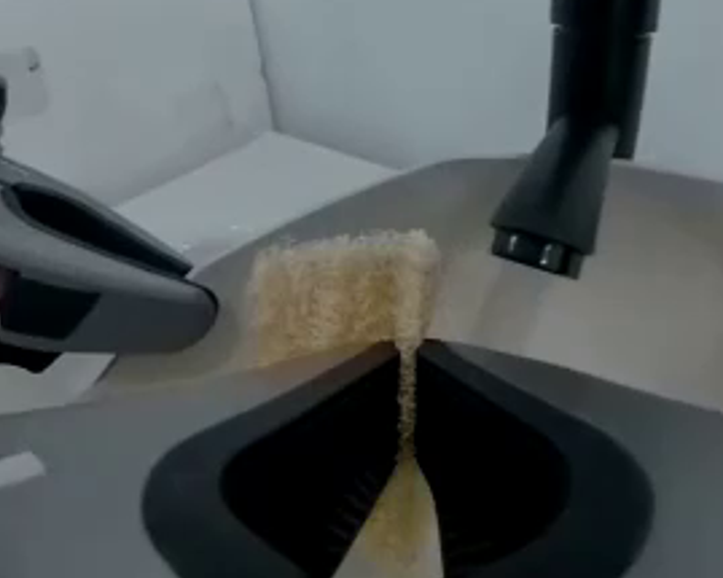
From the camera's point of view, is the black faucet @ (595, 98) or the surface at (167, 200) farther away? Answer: the surface at (167, 200)
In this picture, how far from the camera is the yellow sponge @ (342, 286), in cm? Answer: 12.7 cm
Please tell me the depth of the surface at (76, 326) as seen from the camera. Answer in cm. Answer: 12.5 cm
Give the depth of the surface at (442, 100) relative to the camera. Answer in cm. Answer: 29.1 cm
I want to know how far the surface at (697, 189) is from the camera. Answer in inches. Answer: 4.6 in
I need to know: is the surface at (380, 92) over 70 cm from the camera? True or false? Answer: false
